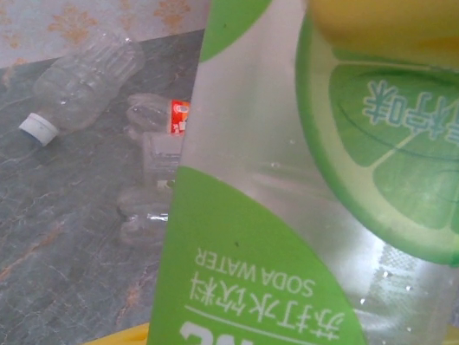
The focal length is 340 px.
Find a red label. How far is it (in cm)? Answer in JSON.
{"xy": [180, 107], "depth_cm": 37.4}
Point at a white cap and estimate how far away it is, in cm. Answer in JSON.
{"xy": [35, 125], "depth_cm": 35.0}
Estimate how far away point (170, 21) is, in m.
0.520
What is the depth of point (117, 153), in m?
0.391
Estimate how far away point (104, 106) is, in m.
0.399
